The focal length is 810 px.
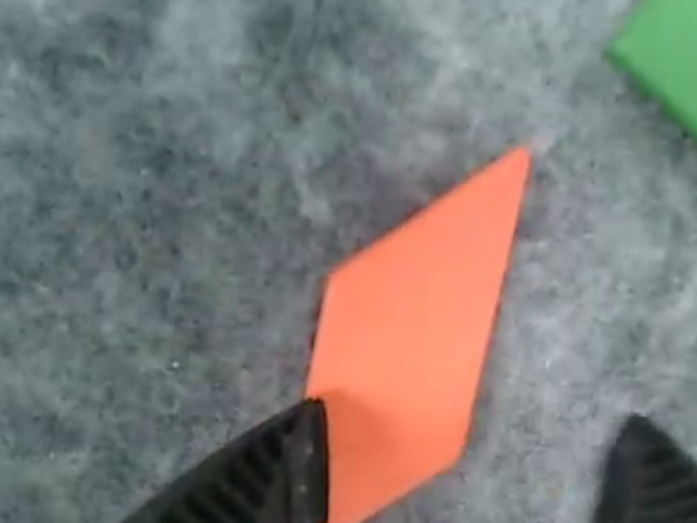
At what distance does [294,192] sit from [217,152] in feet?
0.043

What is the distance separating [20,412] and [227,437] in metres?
0.033

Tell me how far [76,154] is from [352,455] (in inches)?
2.46

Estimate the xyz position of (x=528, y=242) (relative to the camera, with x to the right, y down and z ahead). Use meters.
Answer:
(0.028, -0.003, 0.126)

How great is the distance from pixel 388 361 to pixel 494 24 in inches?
2.10

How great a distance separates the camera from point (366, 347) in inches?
4.92

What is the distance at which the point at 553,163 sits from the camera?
0.410 ft

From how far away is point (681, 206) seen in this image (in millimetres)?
125

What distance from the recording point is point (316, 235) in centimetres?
12.7

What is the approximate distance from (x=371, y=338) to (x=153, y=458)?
1.61 inches

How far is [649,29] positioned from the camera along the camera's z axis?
0.114 m

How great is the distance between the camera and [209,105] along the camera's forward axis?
0.125 m

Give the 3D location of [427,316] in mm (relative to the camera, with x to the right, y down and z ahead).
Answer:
(12, 8, 124)

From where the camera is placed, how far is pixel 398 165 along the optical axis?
4.93 inches

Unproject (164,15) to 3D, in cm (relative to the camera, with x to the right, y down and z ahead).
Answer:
(-2.7, -3.6, 12.4)

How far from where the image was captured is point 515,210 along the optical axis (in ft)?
0.398

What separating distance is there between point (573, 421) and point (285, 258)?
0.054 meters

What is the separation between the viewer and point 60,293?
0.129 metres
